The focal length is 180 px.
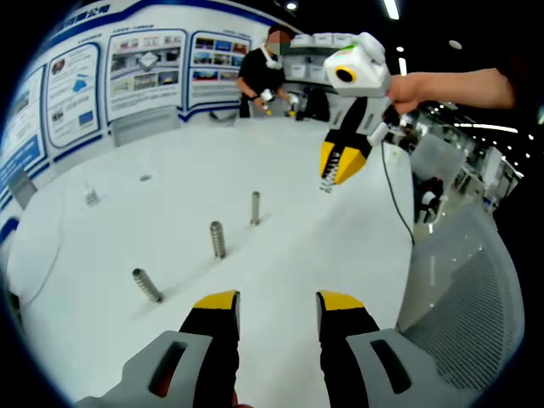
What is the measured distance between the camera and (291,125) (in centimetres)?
112.4

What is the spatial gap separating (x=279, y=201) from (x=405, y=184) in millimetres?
511

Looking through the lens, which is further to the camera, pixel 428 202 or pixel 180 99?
pixel 180 99

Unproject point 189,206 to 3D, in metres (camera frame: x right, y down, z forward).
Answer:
(-0.160, -0.002, 0.314)

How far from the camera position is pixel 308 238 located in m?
0.281

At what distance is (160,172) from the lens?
41.6 centimetres

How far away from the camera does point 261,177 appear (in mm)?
436

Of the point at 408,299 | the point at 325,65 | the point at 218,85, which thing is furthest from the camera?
the point at 218,85

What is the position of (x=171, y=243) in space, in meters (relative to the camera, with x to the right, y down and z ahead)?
(-0.157, 0.054, 0.237)

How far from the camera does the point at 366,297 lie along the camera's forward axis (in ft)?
0.640

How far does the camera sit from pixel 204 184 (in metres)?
0.381

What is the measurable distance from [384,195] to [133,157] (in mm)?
851

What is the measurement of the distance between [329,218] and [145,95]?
2.156m

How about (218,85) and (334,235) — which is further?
(218,85)

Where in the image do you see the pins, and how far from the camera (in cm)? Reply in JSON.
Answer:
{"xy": [218, 239], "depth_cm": 21.2}

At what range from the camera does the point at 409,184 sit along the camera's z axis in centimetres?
55.6

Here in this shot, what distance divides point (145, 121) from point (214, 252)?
3.172 ft

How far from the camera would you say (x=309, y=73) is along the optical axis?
198.9 centimetres
